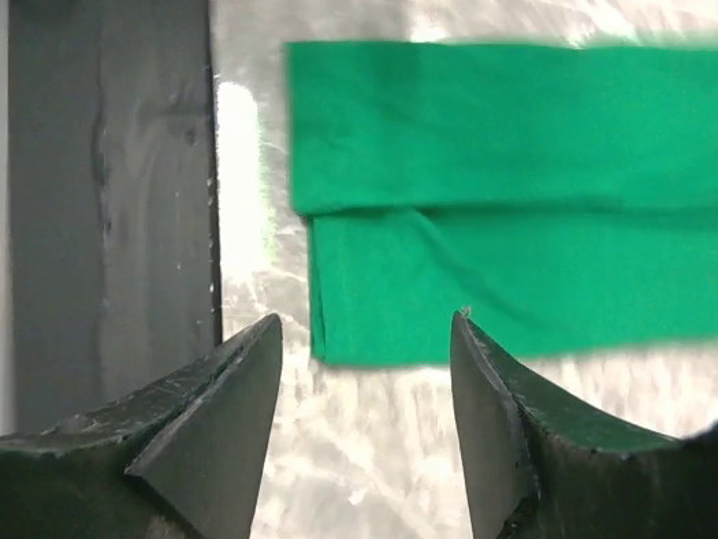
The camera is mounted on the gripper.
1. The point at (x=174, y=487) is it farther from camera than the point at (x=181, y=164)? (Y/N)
N
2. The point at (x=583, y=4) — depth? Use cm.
33.3cm
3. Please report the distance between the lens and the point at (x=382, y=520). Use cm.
30.8cm
